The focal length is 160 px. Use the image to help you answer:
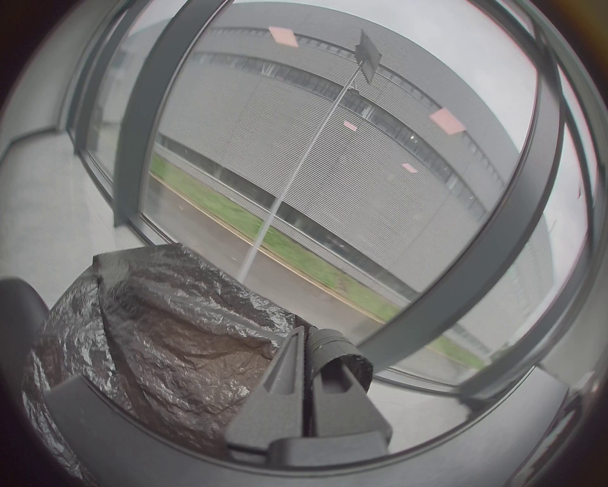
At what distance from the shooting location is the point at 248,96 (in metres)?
0.46

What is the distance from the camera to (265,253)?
26.55 inches
